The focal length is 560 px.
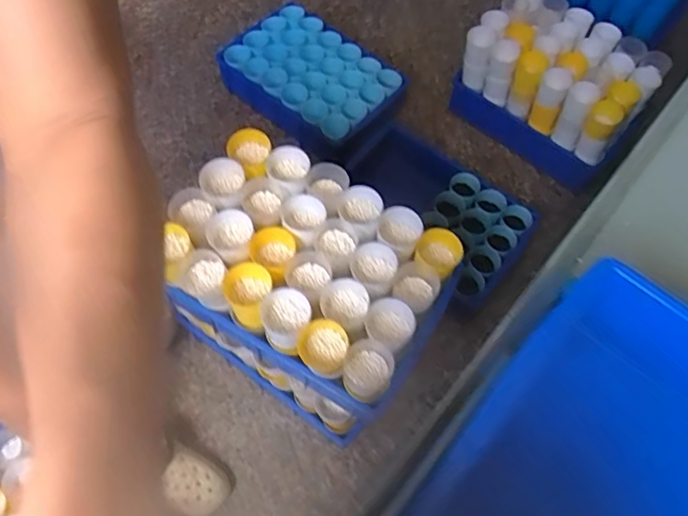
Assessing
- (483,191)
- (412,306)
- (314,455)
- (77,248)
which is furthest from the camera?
(483,191)

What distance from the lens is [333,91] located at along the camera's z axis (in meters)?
1.258

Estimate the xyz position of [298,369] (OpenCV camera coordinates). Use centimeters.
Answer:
(-6.1, 15.2, 76.9)

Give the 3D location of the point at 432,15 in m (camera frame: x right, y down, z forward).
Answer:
(0.236, -0.642, 1.482)

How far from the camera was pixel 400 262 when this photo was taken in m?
0.773

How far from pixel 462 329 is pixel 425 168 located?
0.350 m

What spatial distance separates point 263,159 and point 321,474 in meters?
0.563

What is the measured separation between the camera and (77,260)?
0.229 m

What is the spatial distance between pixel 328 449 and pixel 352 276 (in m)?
0.419

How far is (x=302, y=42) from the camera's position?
4.300 feet

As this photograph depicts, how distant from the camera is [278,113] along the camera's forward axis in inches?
50.20

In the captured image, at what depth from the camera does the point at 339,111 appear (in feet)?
4.065

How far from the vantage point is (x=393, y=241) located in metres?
0.790

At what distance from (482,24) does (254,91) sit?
0.525m

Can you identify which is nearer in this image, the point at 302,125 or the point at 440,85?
the point at 302,125

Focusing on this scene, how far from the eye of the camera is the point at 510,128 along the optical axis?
4.102 feet

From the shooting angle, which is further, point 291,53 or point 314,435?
point 291,53

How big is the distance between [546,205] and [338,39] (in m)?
0.611

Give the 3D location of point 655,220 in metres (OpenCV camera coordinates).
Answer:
(0.454, -0.055, 0.808)

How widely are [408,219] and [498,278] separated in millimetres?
371

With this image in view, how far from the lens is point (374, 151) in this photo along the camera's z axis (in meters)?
1.196

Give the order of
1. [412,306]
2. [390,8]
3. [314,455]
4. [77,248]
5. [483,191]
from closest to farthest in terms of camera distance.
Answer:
1. [77,248]
2. [412,306]
3. [314,455]
4. [483,191]
5. [390,8]

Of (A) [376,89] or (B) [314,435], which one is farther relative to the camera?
(A) [376,89]
